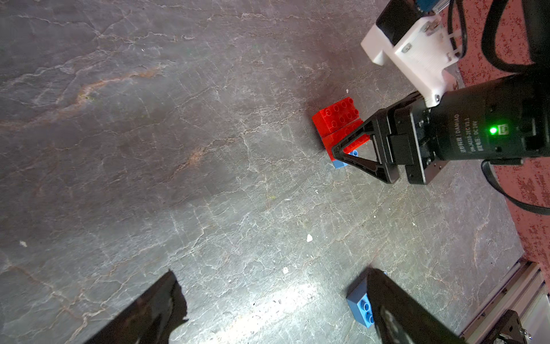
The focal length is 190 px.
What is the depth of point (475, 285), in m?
0.377
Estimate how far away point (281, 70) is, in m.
0.285
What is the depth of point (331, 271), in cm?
25.6
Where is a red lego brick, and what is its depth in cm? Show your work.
Position in the image: (341, 113)
Edges: (330, 106), (341, 127)
Apparent span = sqrt((341 - 330)^2 + (127 - 106)^2) = 24 px
True span: about 3.2 cm
Distance from the camera = focal length * true span / apparent span = 190 * 3.2 / 24 = 25.3 cm
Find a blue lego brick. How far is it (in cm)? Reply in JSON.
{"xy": [358, 300], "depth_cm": 24.5}
